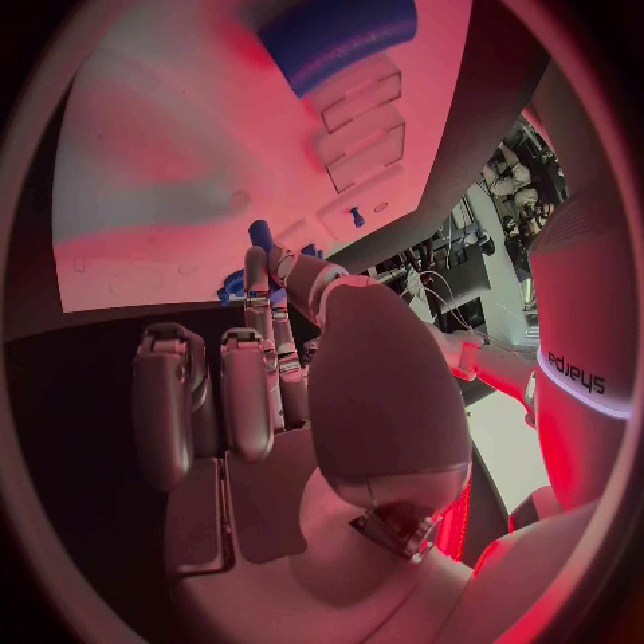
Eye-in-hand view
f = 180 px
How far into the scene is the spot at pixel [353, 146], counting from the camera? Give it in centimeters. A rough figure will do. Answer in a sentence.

The camera is separated from the spot at pixel [353, 146] by 11 cm.

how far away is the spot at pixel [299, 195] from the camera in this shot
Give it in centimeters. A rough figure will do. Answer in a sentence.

From the lens, the spot at pixel [299, 195] is about 16 cm away.

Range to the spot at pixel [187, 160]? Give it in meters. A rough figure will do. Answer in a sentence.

The distance from the camera to the spot at pixel [187, 160] is 0.08 m.

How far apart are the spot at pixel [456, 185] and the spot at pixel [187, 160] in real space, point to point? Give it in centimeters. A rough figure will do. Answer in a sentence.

Taking depth into account, the spot at pixel [456, 185] and the spot at pixel [187, 160] are 43 cm apart.

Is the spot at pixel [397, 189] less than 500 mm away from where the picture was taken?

Yes.

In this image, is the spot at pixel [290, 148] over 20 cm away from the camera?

No.

